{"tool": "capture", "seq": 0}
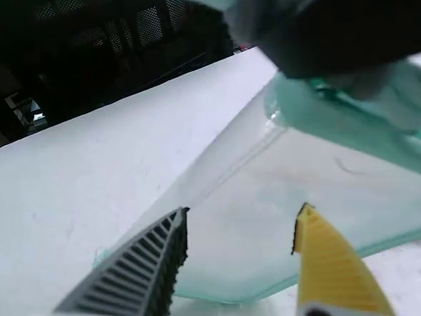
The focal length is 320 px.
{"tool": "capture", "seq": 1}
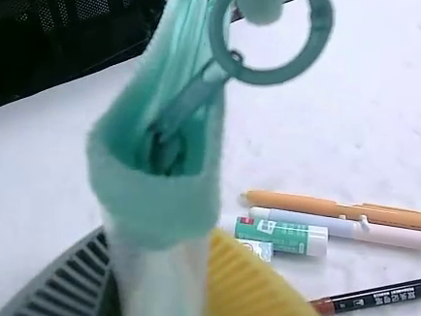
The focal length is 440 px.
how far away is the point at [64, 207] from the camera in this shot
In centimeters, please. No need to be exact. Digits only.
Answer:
34
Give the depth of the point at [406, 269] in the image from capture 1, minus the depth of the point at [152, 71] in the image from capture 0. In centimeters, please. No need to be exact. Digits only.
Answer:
-37
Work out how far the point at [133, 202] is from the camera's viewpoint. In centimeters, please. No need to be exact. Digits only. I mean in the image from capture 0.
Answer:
35
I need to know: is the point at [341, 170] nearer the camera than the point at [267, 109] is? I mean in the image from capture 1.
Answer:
Yes
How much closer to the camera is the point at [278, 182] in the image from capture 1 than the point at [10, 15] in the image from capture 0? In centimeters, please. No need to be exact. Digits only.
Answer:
10
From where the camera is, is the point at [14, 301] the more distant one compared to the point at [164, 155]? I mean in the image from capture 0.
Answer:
No
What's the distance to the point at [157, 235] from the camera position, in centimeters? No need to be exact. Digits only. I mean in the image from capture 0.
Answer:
11
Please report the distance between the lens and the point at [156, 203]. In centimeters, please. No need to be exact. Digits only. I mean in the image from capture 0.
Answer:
34
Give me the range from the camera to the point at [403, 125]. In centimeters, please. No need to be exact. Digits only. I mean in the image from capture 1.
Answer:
38
